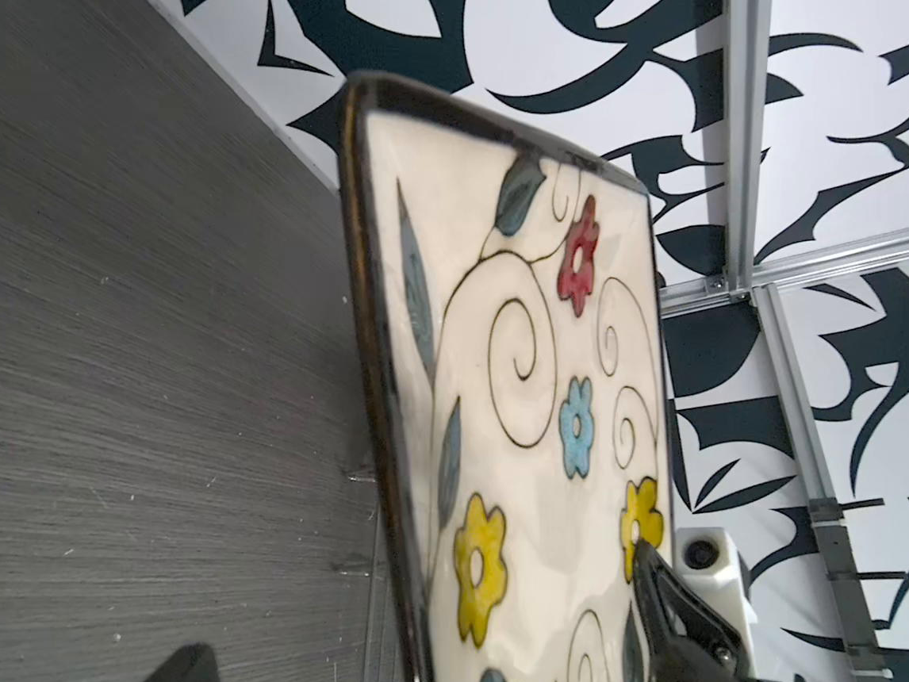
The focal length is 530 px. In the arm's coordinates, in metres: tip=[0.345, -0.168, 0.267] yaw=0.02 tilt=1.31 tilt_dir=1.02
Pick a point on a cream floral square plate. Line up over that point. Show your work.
Cream floral square plate: at (499, 229)
Going straight down, the gripper lands at: (398, 680)
Error right in the image ≈ 0.010 m
Error up in the image ≈ 0.098 m
Image right, in the arm's axes = (cos(yaw), sin(yaw)) = (cos(0.02), sin(0.02)) = (1.000, 0.020)
Image up, in the arm's axes = (-sin(yaw), cos(yaw)) = (-0.020, 1.000)
Move = error right × image right + error up × image up = 0.010 × (1.000, 0.020) + 0.098 × (-0.020, 1.000) = (0.008, 0.098) m
New position = tip + move = (0.345, -0.168) + (0.008, 0.098) = (0.353, -0.070) m
Distance to move = √(0.008² + 0.098²) = 0.098 m
Lined up already (within 0.02 m)? 0.098 ≥ 0.02, so no
